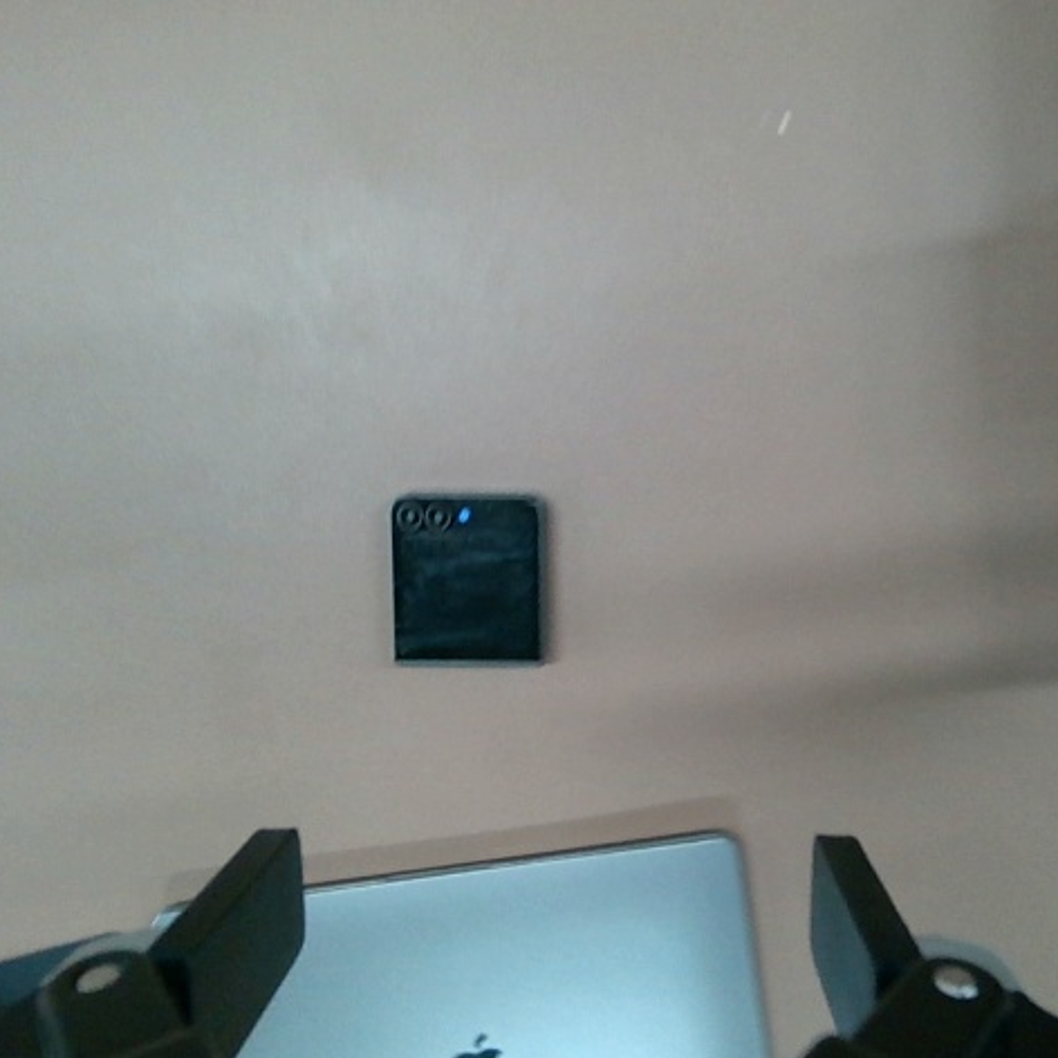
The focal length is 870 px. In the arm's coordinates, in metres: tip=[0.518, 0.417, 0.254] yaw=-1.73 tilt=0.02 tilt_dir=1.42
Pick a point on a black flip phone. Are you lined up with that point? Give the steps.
Black flip phone: pixel (469, 554)
Where the gripper would land: (608, 600)
Error right in the picture: about -0.067 m
Error up in the picture: about 0.025 m
Picture right, in the arm's axes = (cos(yaw), sin(yaw)) = (cos(-1.73), sin(-1.73)) = (-0.159, -0.987)
Picture up, in the arm's axes = (-sin(yaw), cos(yaw)) = (0.987, -0.159)
Move = error right * picture right + error up * picture up = -0.067 * (-0.159, -0.987) + 0.025 * (0.987, -0.159) = (0.035, 0.062) m
Target = tip + move = (0.518, 0.417) + (0.035, 0.062) = (0.553, 0.479) m
Length of the move = sqrt(0.035^2 + 0.062^2) = 0.071 m
Lined up (within 0.02 m)? 0.071 >= 0.02, so no
